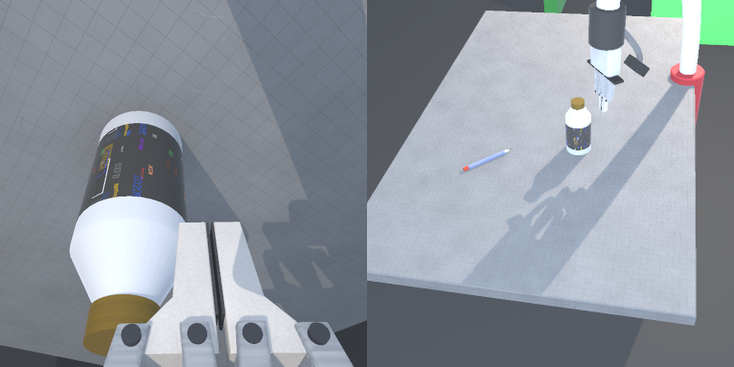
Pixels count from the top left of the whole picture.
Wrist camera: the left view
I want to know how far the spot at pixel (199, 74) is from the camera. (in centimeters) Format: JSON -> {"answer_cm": 18}
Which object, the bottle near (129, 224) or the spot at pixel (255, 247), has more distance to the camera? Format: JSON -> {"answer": "spot at pixel (255, 247)"}
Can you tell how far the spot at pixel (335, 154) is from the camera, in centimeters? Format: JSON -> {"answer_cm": 23}
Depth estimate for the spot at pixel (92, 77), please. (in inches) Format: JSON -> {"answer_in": 7}
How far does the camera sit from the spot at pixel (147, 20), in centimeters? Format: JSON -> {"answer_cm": 16}
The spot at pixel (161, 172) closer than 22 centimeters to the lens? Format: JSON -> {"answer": true}
